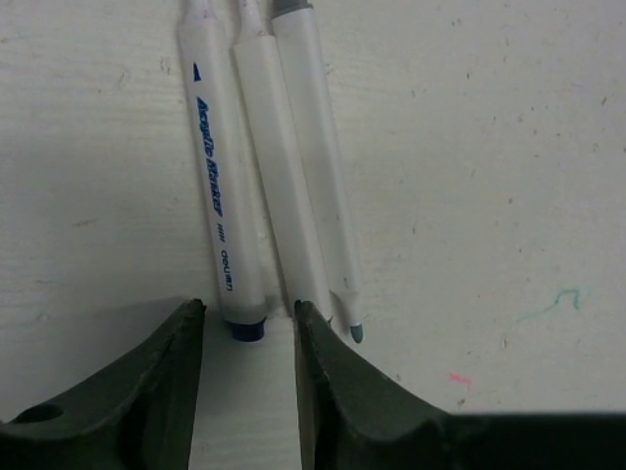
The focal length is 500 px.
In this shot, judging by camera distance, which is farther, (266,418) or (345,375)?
(266,418)

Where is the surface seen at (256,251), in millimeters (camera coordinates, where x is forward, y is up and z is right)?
(151, -5, -17)

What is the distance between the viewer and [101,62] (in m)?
0.130

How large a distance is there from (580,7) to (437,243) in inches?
4.26

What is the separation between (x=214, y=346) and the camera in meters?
0.154

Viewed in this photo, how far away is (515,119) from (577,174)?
0.134 feet

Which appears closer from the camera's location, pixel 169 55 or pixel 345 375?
pixel 345 375

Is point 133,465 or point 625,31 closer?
point 133,465

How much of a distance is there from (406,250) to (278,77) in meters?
0.076

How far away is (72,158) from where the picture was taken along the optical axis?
13.0 centimetres

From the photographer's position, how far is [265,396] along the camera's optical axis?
164mm

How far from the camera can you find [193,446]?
0.156 meters

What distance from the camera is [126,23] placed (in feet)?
0.429

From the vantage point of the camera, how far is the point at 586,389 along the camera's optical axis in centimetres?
22.8

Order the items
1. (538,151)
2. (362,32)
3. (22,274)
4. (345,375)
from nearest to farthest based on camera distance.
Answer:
1. (345,375)
2. (22,274)
3. (362,32)
4. (538,151)

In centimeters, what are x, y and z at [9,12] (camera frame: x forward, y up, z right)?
(11.9, 5.6, -7.6)

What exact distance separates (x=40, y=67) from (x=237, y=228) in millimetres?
68

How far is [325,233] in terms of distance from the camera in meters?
0.160

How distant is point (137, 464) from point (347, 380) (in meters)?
0.037

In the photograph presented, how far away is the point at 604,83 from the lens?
0.674 feet

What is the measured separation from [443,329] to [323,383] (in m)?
0.114

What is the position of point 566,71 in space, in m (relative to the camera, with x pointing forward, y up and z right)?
(0.196, 0.063, 0.098)

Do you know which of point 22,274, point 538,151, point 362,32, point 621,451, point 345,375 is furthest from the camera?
point 538,151
